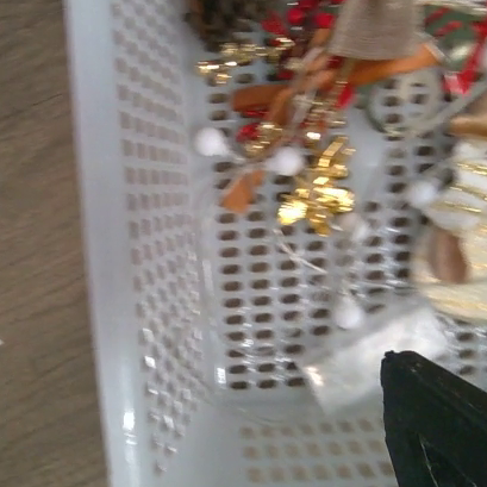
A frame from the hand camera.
The horizontal offset in the image from the tool tip to the small white bead seen at (212,143) is 0.016 m right.
The forward offset of the small white bead seen at (212,143) from the gripper's fingertips along the approach axis is 0.172 m.
Horizontally, the snowman ornament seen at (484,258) is offset from the gripper to the right.
The left/right gap between the gripper fingers and the white basket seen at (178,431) measures 0.002 m left.
Only counting the approach direction, the white basket is forward of the fingertip plane by 0.073 m.
